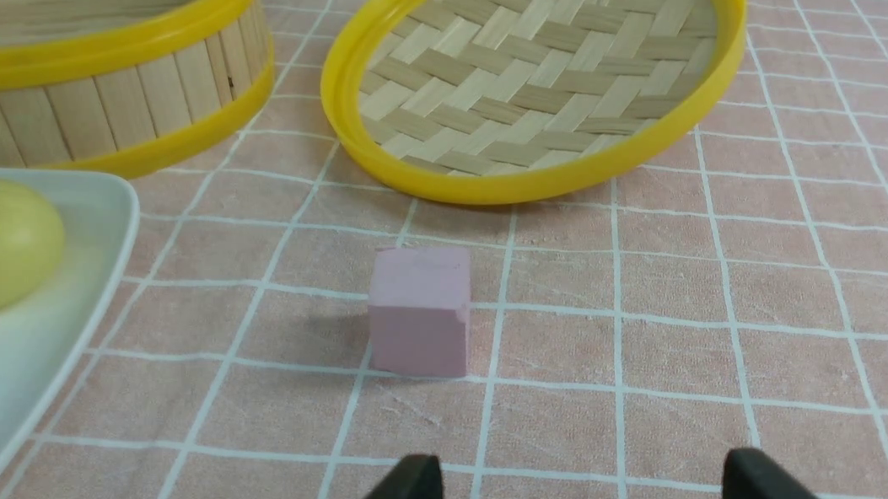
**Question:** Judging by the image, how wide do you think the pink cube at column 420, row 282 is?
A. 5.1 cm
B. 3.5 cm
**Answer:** B

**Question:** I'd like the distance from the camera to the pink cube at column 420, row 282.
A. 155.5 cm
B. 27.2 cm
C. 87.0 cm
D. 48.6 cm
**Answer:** B

